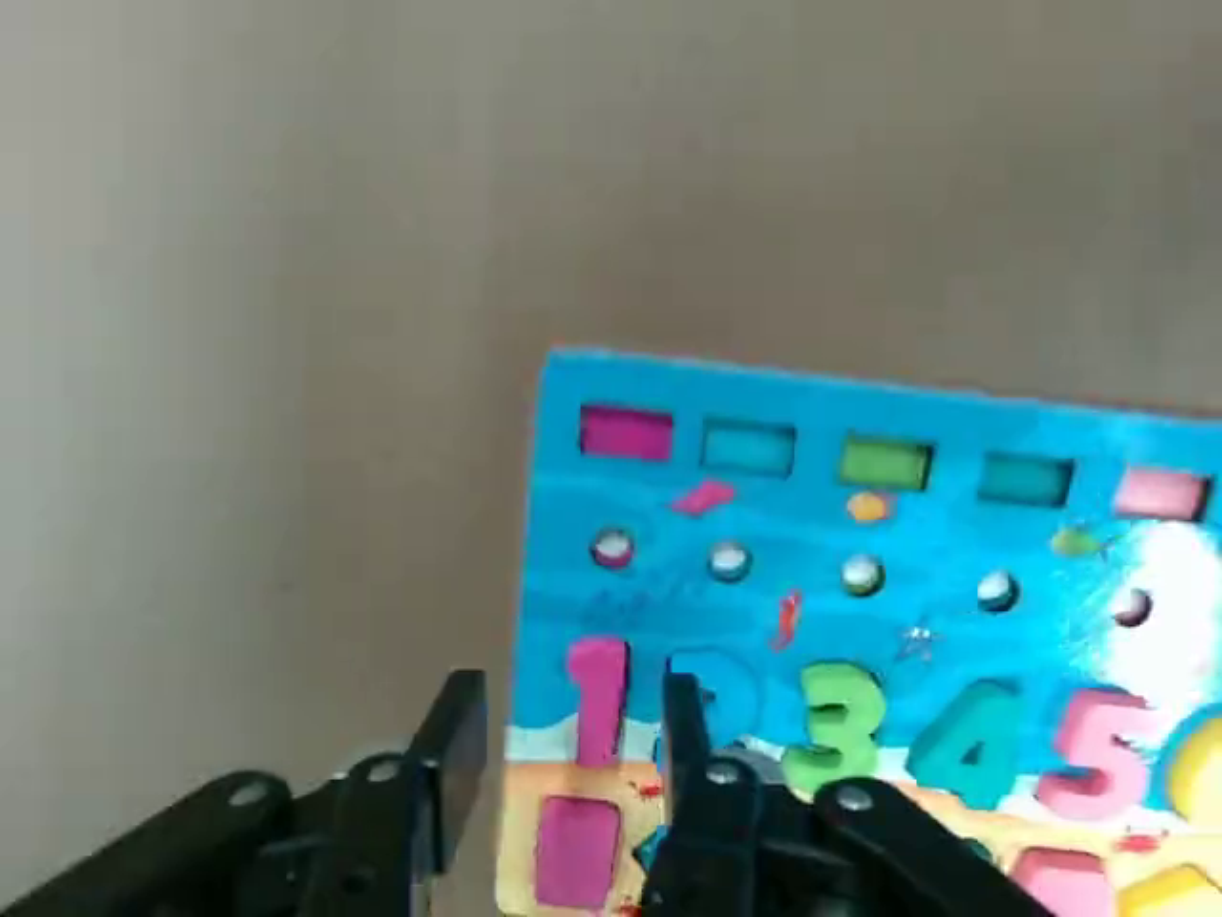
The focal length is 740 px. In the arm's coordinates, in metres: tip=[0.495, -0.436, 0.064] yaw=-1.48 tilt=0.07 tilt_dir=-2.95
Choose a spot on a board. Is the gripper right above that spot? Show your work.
Board: pixel (860, 554)
Going straight down, the gripper lands at: (583, 636)
Offset right in the picture ≈ 0.069 m
Offset up in the picture ≈ 0.023 m
Picture right, in the arm's axes = (cos(yaw), sin(yaw)) = (cos(-1.48), sin(-1.48)) = (0.091, -0.996)
Picture up, in the arm's axes = (-sin(yaw), cos(yaw)) = (0.996, 0.091)
Move = offset right × picture right + offset up × picture up = 0.069 × (0.091, -0.996) + 0.023 × (0.996, 0.091) = (0.029, -0.067) m
Target = tip + move = (0.495, -0.436) + (0.029, -0.067) = (0.524, -0.503) m
Distance to move = √(0.029² + (-0.067)²) = 0.073 m
Lined up (within 0.02 m)? 0.073 ≥ 0.02, so no
